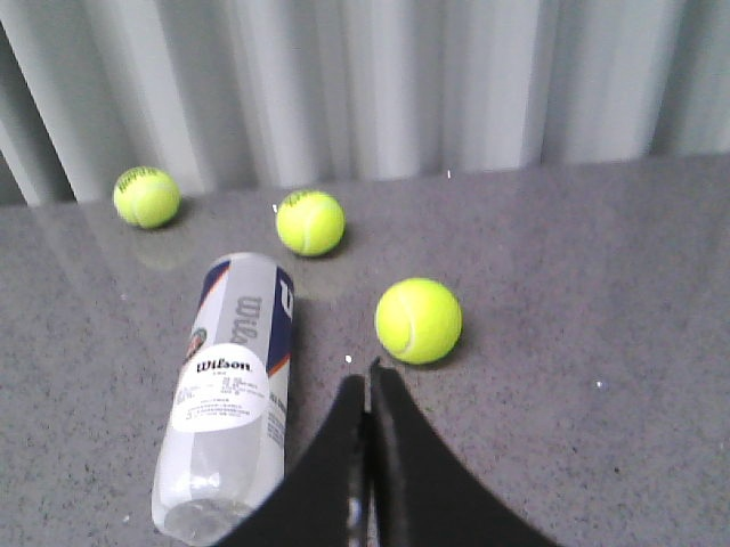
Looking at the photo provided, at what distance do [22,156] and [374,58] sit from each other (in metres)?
0.432

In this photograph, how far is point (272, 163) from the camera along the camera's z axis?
2.326 ft

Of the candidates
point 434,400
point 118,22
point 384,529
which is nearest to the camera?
point 384,529

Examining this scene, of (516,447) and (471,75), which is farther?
(471,75)

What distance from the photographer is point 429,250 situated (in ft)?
1.871

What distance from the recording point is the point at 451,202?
644 mm

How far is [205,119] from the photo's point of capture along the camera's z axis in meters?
0.654

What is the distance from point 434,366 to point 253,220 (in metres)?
0.295

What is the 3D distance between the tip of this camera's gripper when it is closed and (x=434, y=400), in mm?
317

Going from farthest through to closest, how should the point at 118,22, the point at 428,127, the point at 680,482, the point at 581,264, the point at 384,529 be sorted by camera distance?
the point at 428,127 → the point at 118,22 → the point at 581,264 → the point at 680,482 → the point at 384,529

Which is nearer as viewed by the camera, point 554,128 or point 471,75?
point 471,75

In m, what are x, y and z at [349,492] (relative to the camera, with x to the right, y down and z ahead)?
(-0.002, 0.030, 0.074)

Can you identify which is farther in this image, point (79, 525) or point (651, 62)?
point (651, 62)

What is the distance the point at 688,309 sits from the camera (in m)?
0.478

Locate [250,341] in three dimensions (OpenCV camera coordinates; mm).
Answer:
(-76, 56, 387)

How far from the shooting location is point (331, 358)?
0.462m

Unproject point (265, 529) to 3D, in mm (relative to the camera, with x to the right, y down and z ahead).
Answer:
(-11, 31, 65)

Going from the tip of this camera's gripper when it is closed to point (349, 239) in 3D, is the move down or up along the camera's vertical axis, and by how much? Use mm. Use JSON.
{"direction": "up", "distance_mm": 54}

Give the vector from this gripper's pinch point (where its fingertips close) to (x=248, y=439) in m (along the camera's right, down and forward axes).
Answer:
(-0.069, 0.073, 0.213)

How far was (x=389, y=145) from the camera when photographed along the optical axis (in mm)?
684

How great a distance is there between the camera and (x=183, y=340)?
19.36 inches

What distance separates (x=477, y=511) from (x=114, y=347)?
1.582 ft

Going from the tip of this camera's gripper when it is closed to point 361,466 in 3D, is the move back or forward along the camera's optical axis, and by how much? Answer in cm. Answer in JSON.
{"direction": "back", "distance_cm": 3.7}

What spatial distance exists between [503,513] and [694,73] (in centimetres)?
73.4

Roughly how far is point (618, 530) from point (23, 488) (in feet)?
1.272

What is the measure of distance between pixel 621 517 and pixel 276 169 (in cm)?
52.9

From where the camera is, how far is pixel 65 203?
27.57 inches
